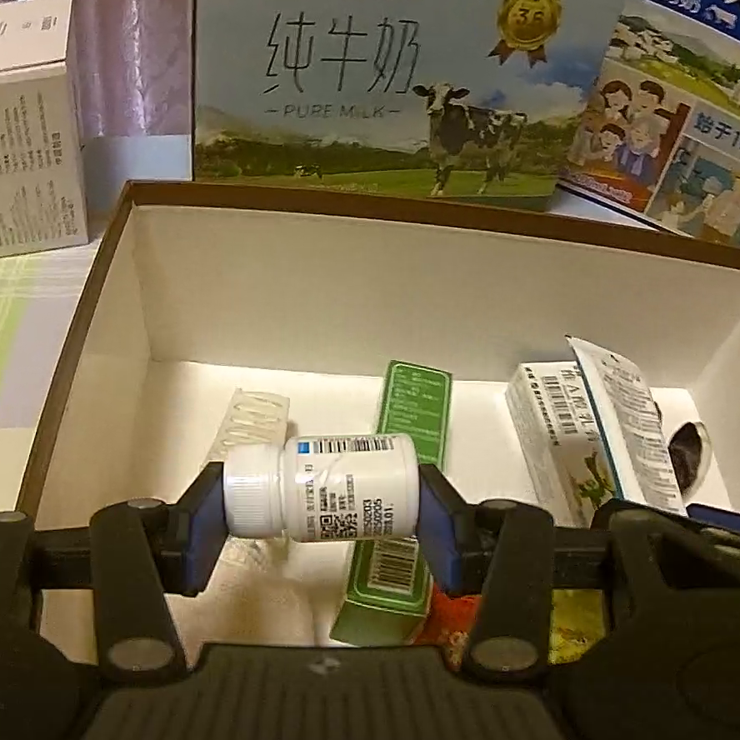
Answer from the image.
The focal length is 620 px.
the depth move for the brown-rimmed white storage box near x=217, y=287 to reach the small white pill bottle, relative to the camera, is closer
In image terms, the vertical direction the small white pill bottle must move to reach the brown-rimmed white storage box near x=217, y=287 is up.
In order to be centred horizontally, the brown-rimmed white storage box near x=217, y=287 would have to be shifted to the right.
